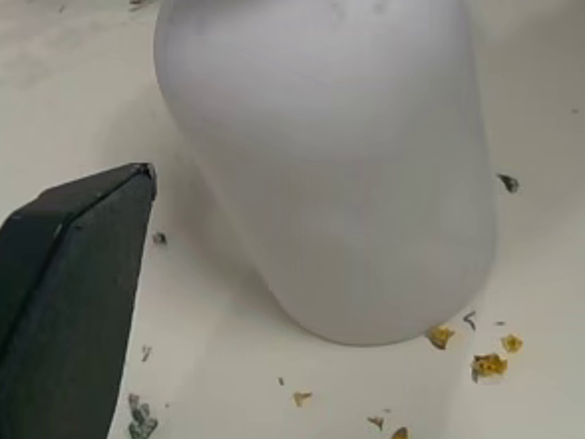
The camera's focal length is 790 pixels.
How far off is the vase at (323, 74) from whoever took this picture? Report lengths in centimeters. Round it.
16 cm

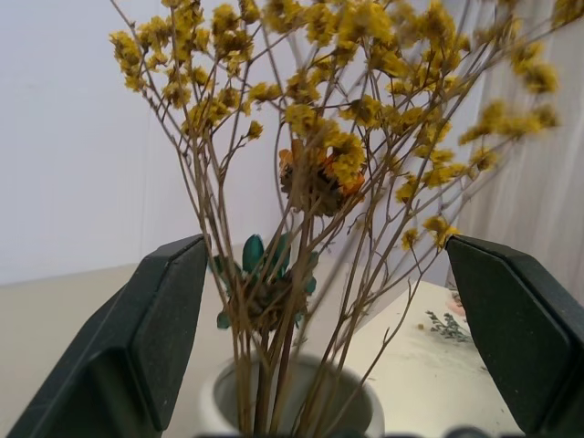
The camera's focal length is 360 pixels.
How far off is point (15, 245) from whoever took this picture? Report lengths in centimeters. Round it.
46 cm

